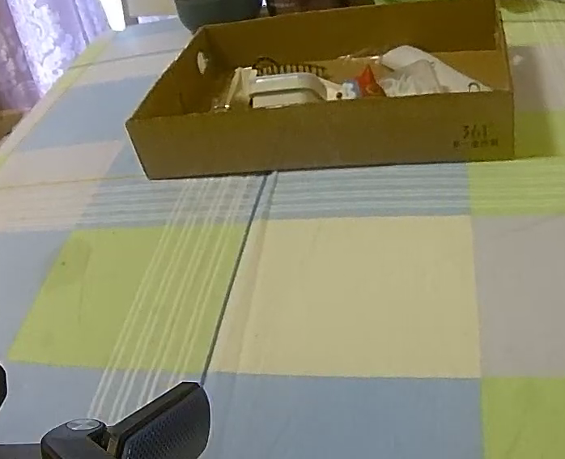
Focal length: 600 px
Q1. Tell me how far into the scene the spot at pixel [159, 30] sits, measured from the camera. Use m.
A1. The depth is 0.889 m.

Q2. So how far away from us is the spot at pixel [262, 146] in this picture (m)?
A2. It's about 0.517 m away.

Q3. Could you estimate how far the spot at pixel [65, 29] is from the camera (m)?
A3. Somewhere near 1.884 m.

